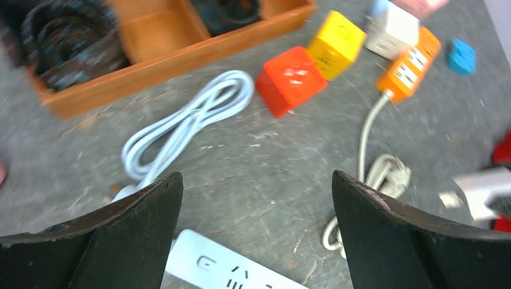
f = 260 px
Edge to edge, the red plastic cube socket at (x=290, y=81) spans 7.8 centimeters.
The distance of the white plug at (x=393, y=30) from the white power strip at (x=205, y=264) is about 41.9 centimeters.
